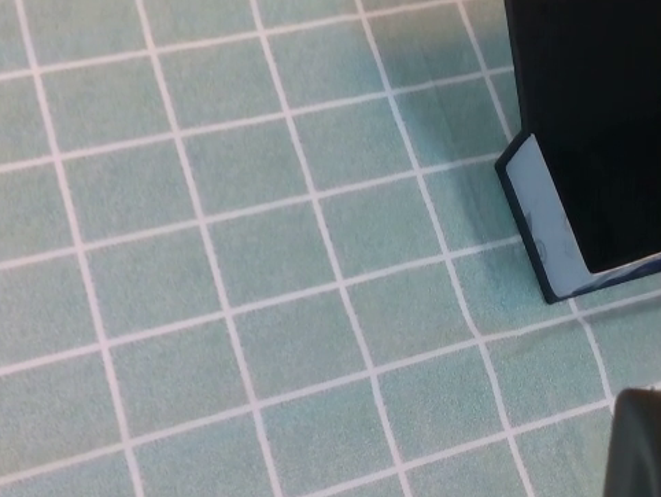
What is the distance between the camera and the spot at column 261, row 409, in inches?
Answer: It's 12.3 in away.
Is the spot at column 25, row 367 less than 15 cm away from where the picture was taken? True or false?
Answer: false
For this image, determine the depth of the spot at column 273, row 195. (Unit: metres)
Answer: The depth is 0.341 m.
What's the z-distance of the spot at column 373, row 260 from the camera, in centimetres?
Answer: Looks like 33.7 cm.
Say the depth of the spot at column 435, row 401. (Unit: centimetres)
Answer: Estimated at 32.1 cm.
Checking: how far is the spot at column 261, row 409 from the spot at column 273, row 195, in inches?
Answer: About 3.4 in, straight-line.
